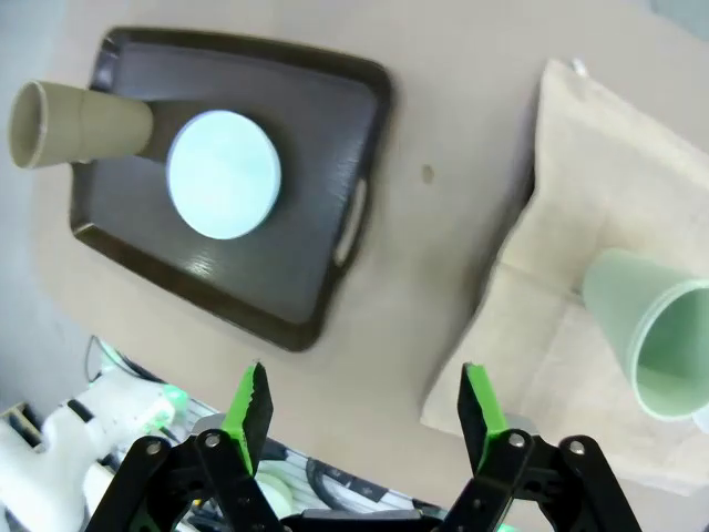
**Question:** Find the difference in distance from the camera, the spot at pixel 670,454 versus the spot at pixel 694,356. (in millimetres) Leave out the unit.
**Answer:** 130

**Question:** Guess how far the spot at pixel 296,77 is from the lens. (in millimetres) Leave out the unit.
**Answer:** 352

**Question:** Straight-line distance, the spot at pixel 640,413 to the spot at pixel 238,134 (millimetres)? Leave out the unit.
**Answer:** 484

